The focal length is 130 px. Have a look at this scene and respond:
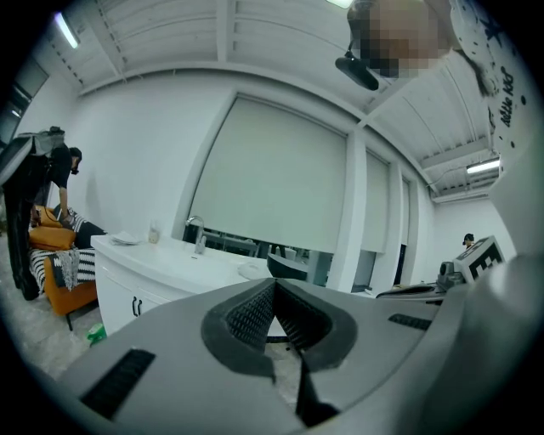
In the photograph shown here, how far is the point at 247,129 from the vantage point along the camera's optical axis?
1.152m

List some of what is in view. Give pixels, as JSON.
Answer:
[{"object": "cabinet", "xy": [149, 276]}]

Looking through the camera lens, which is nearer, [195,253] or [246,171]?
[195,253]

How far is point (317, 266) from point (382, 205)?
1.308 m

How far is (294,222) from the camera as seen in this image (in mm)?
1193

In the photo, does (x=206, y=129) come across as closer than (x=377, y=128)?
Yes

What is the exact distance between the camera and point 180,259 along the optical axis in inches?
23.71

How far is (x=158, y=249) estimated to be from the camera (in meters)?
0.610

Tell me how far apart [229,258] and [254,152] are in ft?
3.180

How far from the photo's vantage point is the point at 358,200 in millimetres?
1217

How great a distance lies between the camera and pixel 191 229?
1.092 m

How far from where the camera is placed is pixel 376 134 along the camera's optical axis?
1366 mm

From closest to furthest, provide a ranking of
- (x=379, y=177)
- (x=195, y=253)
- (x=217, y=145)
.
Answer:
(x=195, y=253) < (x=217, y=145) < (x=379, y=177)

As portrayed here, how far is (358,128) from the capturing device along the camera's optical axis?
1.300m

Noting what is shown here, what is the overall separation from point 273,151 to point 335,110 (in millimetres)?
999

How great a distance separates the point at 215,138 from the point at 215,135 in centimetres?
3.7

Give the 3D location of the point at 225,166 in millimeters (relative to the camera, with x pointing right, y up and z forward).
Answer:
(-428, 461, 1084)

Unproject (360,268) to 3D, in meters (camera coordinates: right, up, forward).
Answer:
(1.266, -0.753, 1.562)
